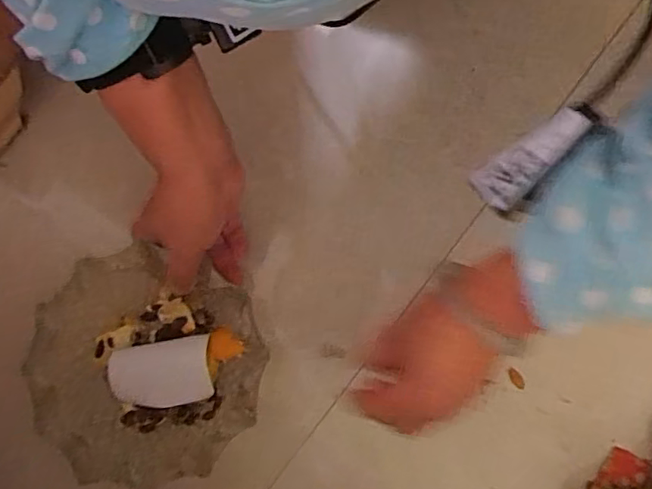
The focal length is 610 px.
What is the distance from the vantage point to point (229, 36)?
363 millimetres

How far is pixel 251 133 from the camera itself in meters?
0.494

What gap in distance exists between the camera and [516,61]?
20.45 inches

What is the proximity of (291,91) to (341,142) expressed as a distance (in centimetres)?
6.2

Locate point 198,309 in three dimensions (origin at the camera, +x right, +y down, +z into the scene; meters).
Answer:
(-0.099, 0.050, 0.472)

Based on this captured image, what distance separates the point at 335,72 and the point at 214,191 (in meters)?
0.187

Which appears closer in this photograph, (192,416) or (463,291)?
(463,291)

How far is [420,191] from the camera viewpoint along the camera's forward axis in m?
0.499

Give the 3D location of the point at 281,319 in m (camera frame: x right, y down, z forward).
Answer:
(-0.035, 0.058, 0.470)

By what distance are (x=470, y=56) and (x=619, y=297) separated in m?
0.307

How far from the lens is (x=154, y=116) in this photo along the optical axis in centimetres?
35.9

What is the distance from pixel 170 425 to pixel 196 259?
0.457 feet

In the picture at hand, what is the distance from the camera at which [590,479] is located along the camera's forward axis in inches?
17.78

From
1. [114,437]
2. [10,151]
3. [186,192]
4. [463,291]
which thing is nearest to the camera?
[463,291]

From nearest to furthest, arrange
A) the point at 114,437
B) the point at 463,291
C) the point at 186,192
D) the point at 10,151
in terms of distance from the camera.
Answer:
1. the point at 463,291
2. the point at 186,192
3. the point at 114,437
4. the point at 10,151

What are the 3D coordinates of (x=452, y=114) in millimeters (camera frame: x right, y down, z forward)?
(106, -109, 507)

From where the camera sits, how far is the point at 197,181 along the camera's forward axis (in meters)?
0.390

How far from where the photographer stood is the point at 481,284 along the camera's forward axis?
327 mm

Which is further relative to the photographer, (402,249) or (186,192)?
(402,249)

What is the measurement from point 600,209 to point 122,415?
1.212ft

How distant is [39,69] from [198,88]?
0.213m

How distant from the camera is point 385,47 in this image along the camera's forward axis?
0.520m

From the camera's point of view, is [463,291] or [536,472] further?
[536,472]
